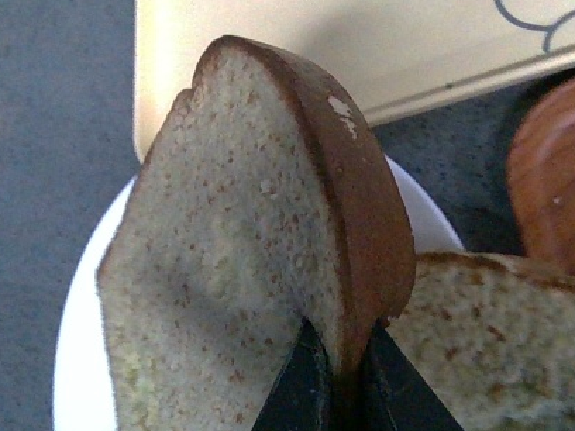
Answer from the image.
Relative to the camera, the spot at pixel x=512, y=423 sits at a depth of 5 inches.
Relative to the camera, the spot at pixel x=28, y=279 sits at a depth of 14 inches.
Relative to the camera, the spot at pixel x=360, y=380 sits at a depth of 3 inches.
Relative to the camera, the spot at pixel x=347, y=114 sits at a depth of 5 inches.
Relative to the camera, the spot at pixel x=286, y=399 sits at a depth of 3 inches.
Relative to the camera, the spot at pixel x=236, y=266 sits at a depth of 5 inches.
